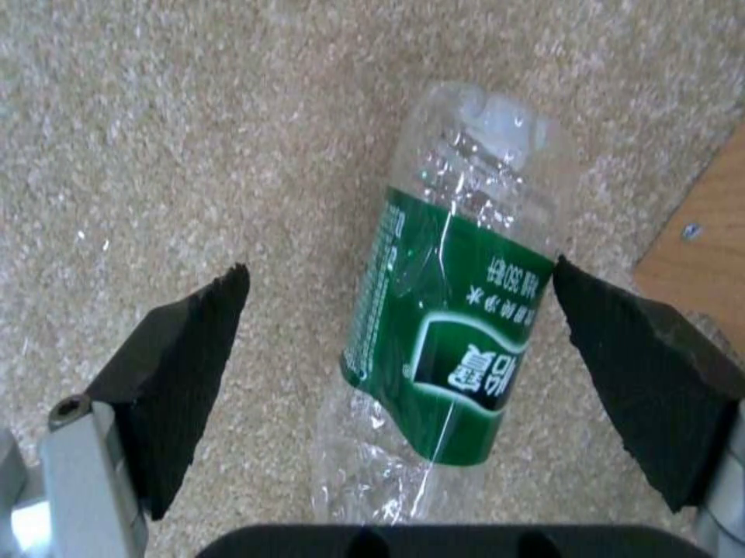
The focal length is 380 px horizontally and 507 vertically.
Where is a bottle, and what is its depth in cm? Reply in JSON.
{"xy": [469, 237], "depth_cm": 11.2}
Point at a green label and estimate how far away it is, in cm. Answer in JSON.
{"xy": [451, 295], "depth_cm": 11.3}
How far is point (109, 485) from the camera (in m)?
0.060
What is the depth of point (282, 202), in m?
0.167
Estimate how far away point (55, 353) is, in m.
0.167
